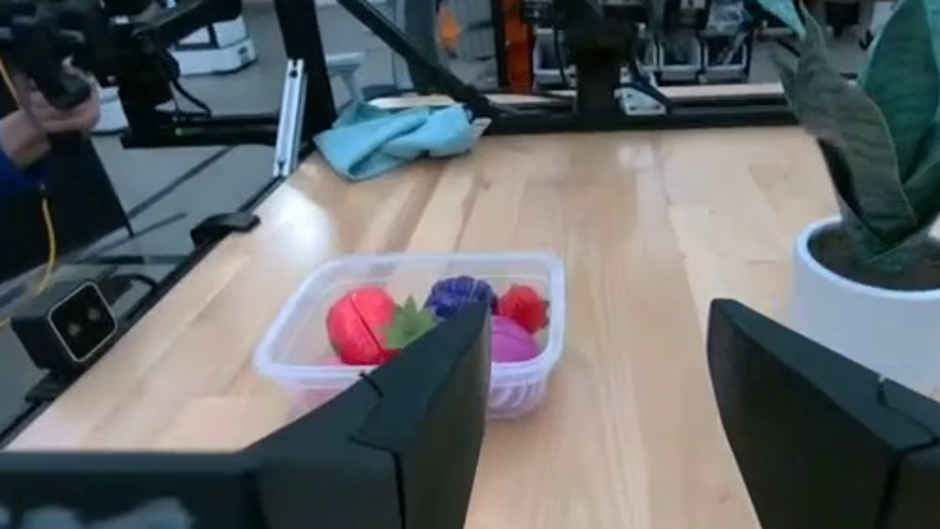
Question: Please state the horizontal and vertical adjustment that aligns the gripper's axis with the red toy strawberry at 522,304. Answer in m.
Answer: left: 0.022 meters, then down: 0.127 meters

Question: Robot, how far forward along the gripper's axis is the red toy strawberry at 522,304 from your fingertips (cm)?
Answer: ~24.5 centimeters

